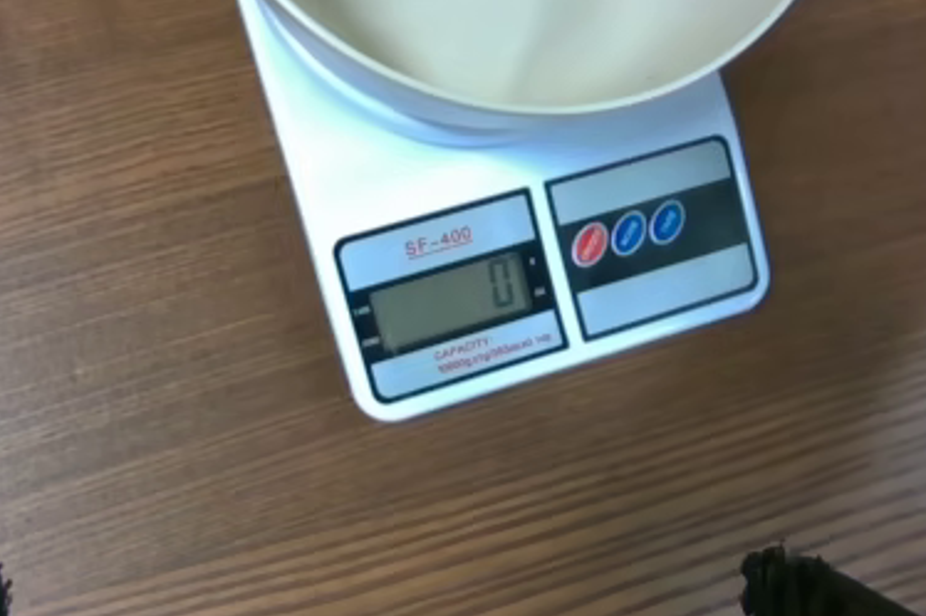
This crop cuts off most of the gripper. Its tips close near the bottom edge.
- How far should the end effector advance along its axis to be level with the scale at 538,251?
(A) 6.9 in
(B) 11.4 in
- (A)
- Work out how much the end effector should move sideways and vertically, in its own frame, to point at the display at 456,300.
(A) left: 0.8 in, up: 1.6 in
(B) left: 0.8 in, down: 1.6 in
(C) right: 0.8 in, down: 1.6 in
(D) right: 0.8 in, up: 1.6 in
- (C)
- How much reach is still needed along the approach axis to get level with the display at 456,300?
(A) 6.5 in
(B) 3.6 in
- (A)
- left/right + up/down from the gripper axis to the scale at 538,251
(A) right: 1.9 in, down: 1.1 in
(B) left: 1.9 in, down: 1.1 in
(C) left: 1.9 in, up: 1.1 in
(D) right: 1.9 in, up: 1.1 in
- (A)
